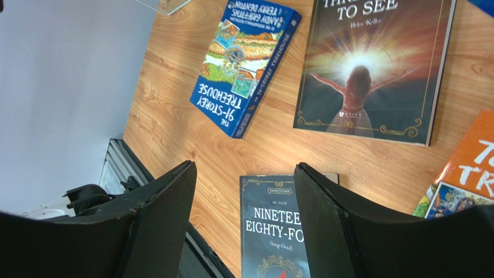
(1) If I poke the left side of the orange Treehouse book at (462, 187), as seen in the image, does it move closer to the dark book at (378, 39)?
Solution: no
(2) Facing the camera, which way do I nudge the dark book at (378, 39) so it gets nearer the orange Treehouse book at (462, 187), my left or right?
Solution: left
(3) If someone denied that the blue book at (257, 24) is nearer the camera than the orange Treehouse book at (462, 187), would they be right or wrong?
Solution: right
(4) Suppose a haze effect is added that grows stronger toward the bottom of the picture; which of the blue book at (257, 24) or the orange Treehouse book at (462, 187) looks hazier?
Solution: the orange Treehouse book
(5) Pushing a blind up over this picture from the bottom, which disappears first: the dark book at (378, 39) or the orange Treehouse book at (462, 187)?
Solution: the orange Treehouse book
